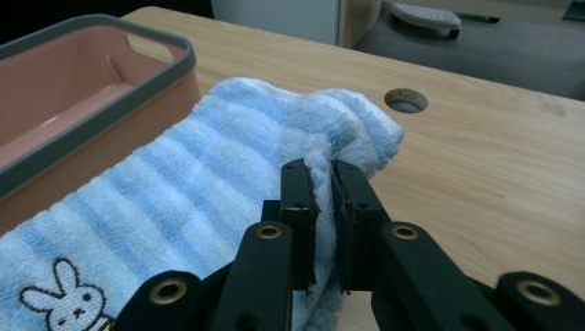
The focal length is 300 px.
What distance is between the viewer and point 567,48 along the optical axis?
147.7 cm

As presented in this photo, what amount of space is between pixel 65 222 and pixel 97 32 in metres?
0.343

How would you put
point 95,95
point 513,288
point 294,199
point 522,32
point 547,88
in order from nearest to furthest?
point 513,288 → point 294,199 → point 95,95 → point 547,88 → point 522,32

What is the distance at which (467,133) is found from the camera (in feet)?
1.013

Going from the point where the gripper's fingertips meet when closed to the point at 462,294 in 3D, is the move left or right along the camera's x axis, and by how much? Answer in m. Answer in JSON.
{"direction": "right", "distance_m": 0.020}

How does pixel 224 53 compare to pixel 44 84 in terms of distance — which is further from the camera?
pixel 224 53

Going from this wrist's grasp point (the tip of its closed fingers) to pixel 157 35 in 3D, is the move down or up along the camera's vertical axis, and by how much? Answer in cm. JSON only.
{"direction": "up", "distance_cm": 14.1}

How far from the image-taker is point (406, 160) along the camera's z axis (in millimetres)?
288

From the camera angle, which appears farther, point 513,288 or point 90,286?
point 90,286

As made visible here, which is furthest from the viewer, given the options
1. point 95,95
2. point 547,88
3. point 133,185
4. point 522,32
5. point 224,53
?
point 522,32

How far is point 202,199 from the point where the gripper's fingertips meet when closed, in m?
0.050

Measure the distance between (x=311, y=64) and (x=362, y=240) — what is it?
1.232 ft

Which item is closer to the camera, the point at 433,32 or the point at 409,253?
the point at 409,253

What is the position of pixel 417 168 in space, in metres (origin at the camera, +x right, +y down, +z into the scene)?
(0.117, 0.004, 0.280)

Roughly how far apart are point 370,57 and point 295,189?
38.6 centimetres

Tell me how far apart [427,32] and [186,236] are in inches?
75.08

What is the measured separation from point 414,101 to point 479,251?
0.187m

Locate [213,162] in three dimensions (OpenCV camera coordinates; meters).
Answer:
(-0.038, -0.001, 0.144)

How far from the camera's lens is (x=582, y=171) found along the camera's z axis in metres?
0.268

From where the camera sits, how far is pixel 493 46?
5.024 feet

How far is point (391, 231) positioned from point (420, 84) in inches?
13.73

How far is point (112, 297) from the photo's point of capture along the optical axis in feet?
0.310

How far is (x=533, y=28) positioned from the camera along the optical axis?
5.360 feet

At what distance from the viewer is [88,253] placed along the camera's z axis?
100 mm

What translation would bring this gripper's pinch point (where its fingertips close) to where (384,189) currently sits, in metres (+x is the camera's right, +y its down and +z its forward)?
(0.073, 0.015, 0.154)

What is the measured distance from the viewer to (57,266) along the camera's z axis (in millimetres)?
95

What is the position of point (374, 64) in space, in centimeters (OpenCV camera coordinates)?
(11.3, -13.8, 40.8)
